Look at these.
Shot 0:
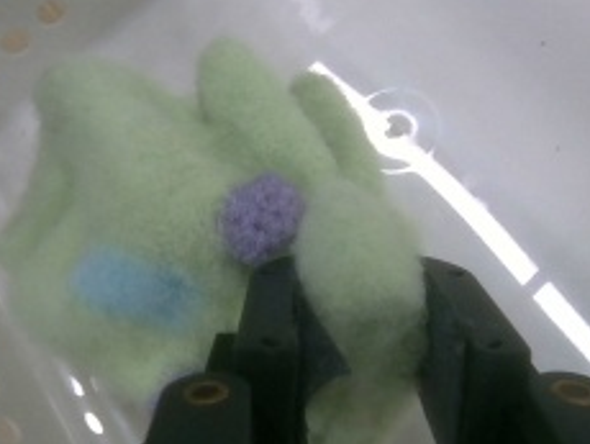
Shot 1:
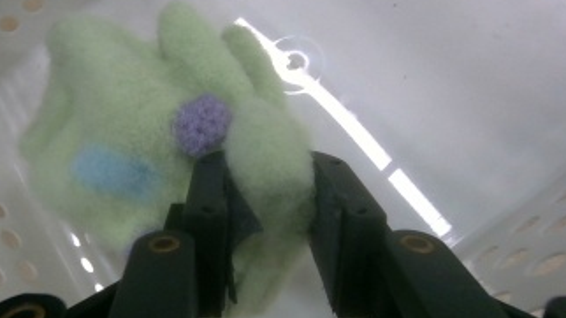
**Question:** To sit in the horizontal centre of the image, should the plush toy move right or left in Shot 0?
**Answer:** right

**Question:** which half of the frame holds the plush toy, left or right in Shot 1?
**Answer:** left

